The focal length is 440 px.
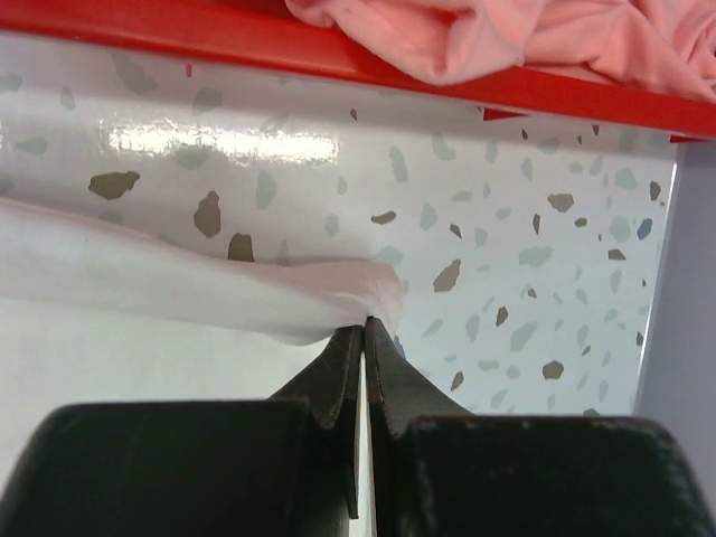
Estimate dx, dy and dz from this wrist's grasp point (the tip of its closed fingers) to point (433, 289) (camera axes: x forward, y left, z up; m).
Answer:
(0.103, -0.039, 0.010)

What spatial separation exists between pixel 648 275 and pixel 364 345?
0.29 m

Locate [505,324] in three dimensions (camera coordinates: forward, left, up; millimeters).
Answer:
(277, -87, -31)

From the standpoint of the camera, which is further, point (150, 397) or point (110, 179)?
point (150, 397)

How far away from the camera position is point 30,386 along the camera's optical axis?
18.8 cm

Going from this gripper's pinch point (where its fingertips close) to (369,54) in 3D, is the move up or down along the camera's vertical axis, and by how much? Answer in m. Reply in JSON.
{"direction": "up", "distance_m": 0.085}

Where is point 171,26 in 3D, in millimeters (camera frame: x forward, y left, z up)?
(113, 51, 65)

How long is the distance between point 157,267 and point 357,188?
0.10m

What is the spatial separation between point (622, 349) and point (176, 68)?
0.34 m

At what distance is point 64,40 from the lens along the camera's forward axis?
108 millimetres

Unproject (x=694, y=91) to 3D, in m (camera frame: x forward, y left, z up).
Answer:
(0.227, -0.171, 0.096)

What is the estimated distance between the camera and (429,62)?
4.72 inches

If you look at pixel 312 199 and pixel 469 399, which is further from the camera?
pixel 469 399

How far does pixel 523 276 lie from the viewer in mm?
274

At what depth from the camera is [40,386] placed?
0.621ft

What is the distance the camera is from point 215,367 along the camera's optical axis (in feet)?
0.71

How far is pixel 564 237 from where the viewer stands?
28.0cm

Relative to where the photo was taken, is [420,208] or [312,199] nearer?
[312,199]

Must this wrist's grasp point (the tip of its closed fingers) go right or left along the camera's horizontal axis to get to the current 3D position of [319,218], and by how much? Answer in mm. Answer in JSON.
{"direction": "left", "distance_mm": 22}

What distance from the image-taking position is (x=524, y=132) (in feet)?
0.83

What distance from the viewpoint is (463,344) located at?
0.879 feet

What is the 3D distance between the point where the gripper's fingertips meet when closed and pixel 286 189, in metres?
0.09

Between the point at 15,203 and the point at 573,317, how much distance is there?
0.31 metres

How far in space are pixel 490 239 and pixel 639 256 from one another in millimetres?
130

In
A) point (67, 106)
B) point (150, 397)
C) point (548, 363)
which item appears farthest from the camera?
point (548, 363)

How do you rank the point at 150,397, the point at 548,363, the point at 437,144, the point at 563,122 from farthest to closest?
the point at 548,363 → the point at 563,122 → the point at 437,144 → the point at 150,397
